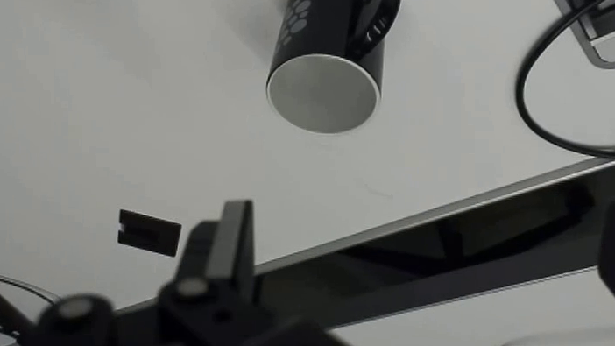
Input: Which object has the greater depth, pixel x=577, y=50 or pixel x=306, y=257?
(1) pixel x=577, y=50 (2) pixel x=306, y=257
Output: 2
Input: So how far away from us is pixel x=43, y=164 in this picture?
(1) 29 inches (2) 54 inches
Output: 1
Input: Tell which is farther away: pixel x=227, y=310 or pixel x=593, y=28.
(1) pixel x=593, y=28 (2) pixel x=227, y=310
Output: 1
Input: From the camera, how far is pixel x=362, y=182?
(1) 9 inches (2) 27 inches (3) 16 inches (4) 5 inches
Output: 2
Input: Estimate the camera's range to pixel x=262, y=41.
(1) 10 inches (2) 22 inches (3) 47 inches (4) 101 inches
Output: 2
